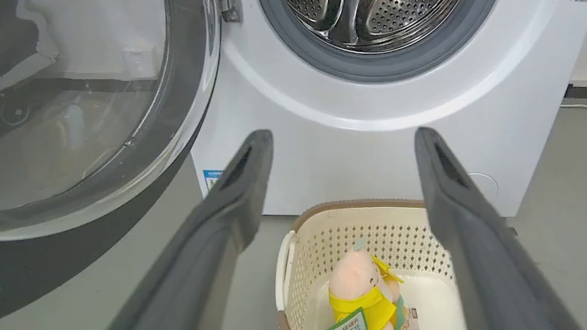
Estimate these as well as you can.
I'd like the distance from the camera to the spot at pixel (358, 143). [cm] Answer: about 58.8 centimetres
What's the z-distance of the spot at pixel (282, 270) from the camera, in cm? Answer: about 45.1 centimetres
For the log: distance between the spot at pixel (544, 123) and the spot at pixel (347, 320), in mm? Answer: about 423 millimetres
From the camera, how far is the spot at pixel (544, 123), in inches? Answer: about 20.3 inches
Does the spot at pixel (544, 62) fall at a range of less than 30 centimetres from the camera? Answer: no
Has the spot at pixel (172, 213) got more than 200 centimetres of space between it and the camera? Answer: no
